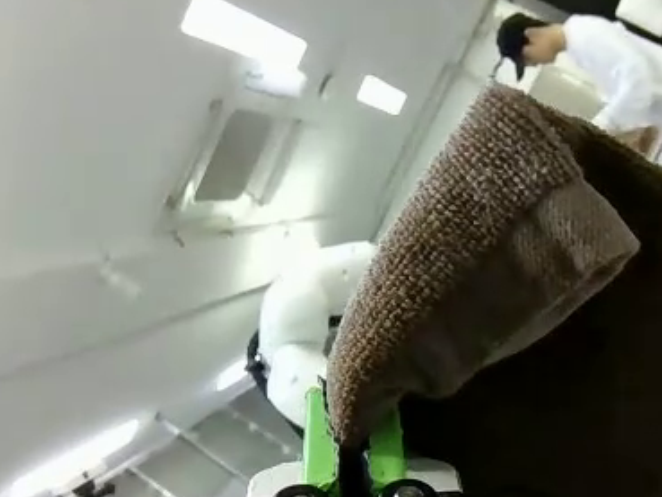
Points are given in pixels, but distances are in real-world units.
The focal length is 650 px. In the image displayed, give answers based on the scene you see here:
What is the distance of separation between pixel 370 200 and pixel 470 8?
1.880 metres

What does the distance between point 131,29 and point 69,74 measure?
11.93 inches

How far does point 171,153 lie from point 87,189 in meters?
0.479

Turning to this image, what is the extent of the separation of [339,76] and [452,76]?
7.517 feet

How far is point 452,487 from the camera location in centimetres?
10.6

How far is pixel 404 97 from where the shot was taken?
4.956 metres

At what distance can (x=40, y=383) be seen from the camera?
8.719 ft

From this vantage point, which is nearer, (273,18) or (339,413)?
(339,413)

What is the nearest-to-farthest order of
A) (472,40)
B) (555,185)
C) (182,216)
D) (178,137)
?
1. (555,185)
2. (178,137)
3. (182,216)
4. (472,40)

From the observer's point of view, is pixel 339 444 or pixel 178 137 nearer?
pixel 339 444

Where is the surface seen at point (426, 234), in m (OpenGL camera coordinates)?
(0.017, 0.002, -0.116)

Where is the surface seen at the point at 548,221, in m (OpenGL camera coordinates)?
(0.038, 0.005, -0.111)

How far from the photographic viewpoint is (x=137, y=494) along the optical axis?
3434 mm

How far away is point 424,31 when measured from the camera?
4.647m

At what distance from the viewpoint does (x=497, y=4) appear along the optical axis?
5.403 meters

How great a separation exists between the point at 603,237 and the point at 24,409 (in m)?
2.961

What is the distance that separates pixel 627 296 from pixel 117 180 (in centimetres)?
259.8

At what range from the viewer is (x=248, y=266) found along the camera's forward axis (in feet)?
13.188

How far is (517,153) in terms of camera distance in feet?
0.364

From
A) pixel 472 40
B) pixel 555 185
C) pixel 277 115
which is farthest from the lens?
pixel 472 40

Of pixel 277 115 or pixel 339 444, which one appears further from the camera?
pixel 277 115

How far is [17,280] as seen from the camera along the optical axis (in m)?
2.266

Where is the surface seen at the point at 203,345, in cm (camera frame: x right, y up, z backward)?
(-77.7, -59.5, -394.9)
